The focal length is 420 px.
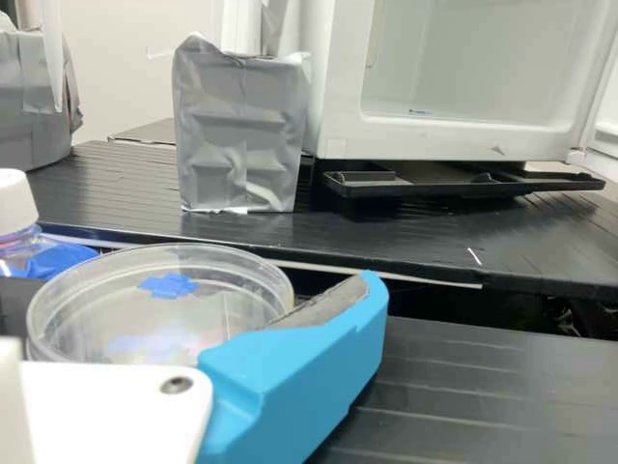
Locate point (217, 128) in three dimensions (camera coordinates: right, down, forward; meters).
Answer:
(-0.068, -0.074, 0.300)

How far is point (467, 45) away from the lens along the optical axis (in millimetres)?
572

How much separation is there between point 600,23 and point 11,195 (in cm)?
51.4

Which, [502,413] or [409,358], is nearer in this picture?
[502,413]

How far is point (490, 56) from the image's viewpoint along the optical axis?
1.776ft

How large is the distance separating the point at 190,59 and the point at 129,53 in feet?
3.241

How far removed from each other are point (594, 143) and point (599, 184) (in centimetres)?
4.3

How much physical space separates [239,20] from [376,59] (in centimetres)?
39.3

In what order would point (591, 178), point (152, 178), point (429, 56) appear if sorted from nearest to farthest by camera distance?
point (152, 178) < point (591, 178) < point (429, 56)

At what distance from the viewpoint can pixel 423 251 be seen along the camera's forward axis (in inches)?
11.00

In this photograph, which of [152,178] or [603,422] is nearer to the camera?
[603,422]

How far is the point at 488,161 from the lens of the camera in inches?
17.94

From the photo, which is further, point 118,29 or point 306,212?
point 118,29

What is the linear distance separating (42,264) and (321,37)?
0.238 metres

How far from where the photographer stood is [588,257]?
0.290 metres

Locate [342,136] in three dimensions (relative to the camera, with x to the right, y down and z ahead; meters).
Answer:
(0.023, -0.076, 0.337)

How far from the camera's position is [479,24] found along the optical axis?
1.811ft

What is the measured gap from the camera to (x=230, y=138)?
0.999ft

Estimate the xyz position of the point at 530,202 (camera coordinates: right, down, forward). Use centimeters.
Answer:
(21.5, -2.9, 42.0)

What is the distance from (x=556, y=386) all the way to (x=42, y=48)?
434 millimetres

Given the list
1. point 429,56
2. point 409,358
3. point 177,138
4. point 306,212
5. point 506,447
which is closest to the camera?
point 506,447

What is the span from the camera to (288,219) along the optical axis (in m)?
0.318

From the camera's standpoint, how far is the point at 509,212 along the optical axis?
37.9 centimetres
